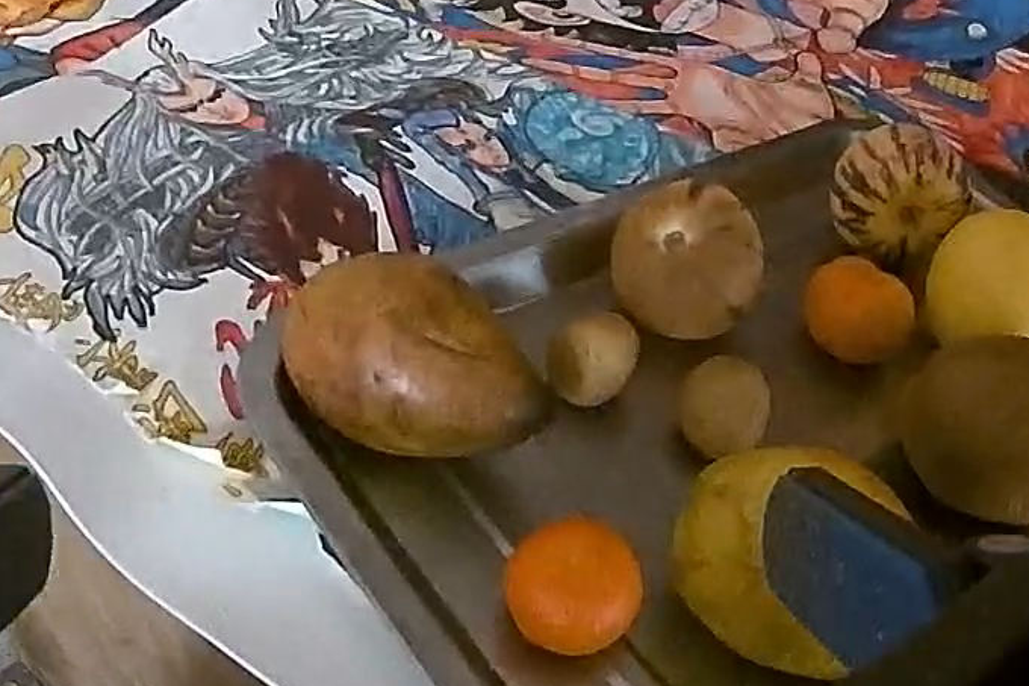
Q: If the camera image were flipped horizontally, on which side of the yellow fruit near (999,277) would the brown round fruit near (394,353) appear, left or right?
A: right
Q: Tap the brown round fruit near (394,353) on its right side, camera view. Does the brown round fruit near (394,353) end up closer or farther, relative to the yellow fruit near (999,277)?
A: farther
